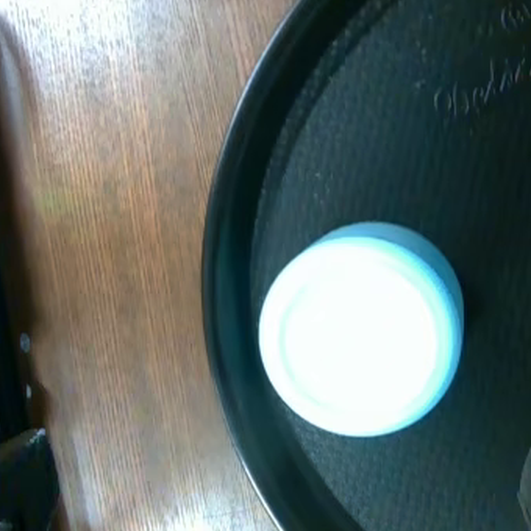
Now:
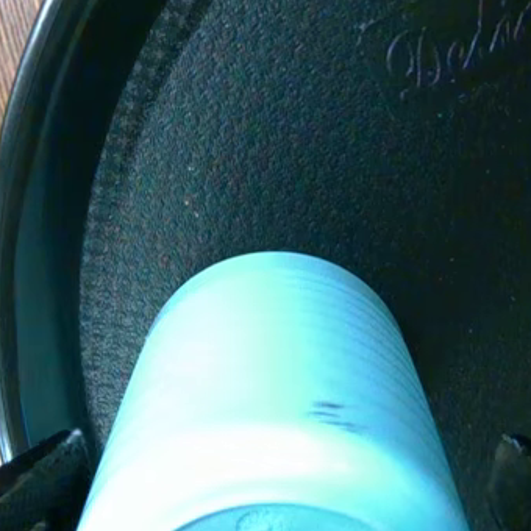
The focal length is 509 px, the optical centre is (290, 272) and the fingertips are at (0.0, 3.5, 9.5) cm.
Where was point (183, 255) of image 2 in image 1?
[313, 228]
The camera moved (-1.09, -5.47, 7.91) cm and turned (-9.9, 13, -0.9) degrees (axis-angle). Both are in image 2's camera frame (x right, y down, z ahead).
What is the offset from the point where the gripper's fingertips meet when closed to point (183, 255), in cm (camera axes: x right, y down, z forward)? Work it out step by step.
Same point in image 1: (313, 228)
Lens distortion: small
With the camera's turn undone = (313, 228) rotated by (9.9, -13, 0.9) degrees = (197, 135)
Disparity in y = 135 - 255 = -120 px
Pixels from centre = 135 - 272 = -137 px
Depth = (focal length * move down - pixels from centre * move ahead) / disparity = (509 * (-5.47) - (-137) * 7.91) / (-120) = (-2784.23 - (-1083.67)) / (-120) = -1700.56 / (-120) = 14.2 cm
Right of the camera = (x - centre x) * depth / focal length = (183 - 290) * 14.2 / 509 = -3.0 cm
Down from the camera = (y - centre y) * depth / focal length = (255 - 272) * 14.2 / 509 = -0.5 cm
From the fingertips = (right, down, depth) - fingertips = (-3.0, -0.5, 14.2) - (0.0, 3.5, 9.5) = (-3.0, -4.0, 4.7) cm
Between the fingers? no
